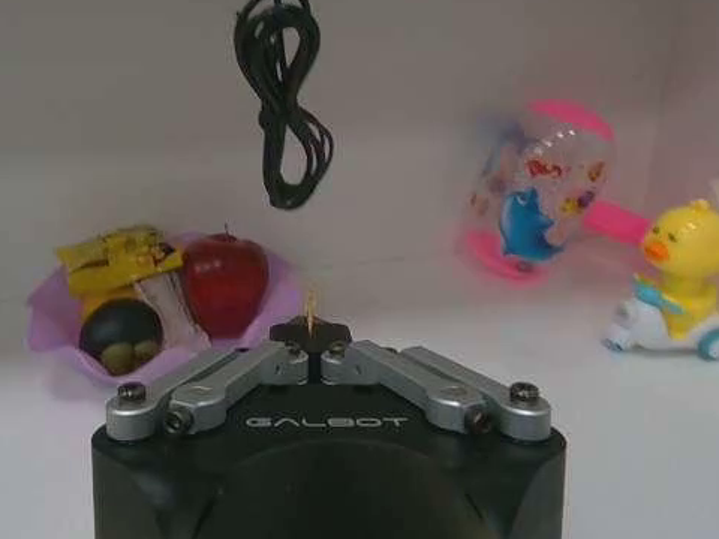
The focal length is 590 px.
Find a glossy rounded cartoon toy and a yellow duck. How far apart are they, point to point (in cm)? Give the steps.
Glossy rounded cartoon toy: at (542, 196), depth ≈ 52.6 cm
Yellow duck: at (673, 279), depth ≈ 43.8 cm
Difference across the image ≈ 8.6 cm
Depth difference = 52.6 − 43.8 = 8.8 cm
Straight-line distance = √(difference across the image² + depth difference²) = √(8.6² + 8.8²) = 12.3 cm
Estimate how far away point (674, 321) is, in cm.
44.3
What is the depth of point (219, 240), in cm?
49.4
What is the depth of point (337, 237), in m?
0.61
